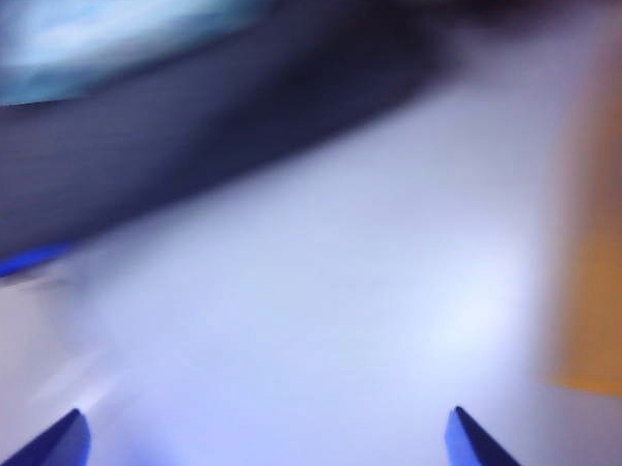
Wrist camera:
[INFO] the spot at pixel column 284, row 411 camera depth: 26.2 cm
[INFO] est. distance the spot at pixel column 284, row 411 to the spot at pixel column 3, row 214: 25.8 cm
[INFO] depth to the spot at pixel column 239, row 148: 33.1 cm
